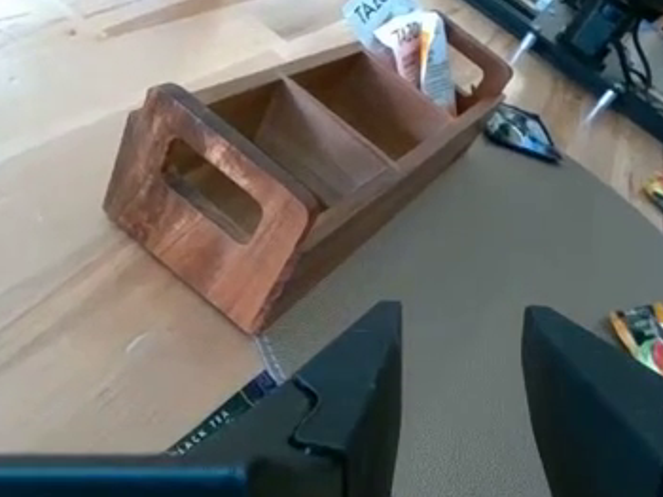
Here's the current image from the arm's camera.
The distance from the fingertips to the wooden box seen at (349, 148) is 17.8 cm.
